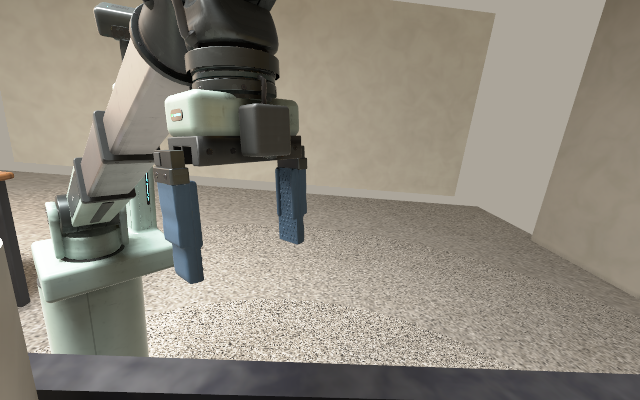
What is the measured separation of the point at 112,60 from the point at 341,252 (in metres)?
5.401

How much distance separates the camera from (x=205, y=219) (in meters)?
3.575

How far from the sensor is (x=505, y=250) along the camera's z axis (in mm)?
3497

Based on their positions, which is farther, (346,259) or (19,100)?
(19,100)

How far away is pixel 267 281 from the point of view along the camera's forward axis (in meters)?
2.380

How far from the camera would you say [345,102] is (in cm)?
551.9

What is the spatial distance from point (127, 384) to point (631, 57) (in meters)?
4.481

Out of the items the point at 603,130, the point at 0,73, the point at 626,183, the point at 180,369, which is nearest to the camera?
the point at 180,369

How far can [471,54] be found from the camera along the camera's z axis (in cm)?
538.8

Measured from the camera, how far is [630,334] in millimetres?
2143

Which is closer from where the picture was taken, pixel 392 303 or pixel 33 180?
pixel 392 303

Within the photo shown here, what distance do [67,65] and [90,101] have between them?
0.663 meters

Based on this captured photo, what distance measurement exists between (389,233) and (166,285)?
2557mm

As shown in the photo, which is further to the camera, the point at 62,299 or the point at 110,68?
the point at 110,68

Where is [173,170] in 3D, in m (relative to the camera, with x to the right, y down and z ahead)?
(-0.095, -0.019, 0.186)

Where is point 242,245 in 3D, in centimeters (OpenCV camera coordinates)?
(-80.2, 47.1, 297.6)

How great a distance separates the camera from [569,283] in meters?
2.830

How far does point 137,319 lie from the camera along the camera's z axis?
3.300 ft

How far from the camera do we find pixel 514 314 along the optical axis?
7.388 ft

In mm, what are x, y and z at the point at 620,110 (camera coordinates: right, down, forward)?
(3062, -912, 2931)

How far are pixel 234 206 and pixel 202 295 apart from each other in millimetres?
2160

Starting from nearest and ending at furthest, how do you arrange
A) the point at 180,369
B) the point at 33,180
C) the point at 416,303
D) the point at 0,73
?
the point at 180,369, the point at 416,303, the point at 33,180, the point at 0,73

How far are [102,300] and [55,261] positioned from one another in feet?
0.558
